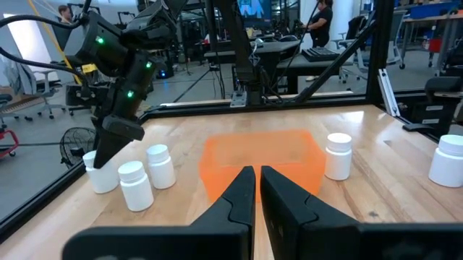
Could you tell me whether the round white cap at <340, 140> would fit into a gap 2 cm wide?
no
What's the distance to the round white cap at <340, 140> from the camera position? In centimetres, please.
36.9 cm
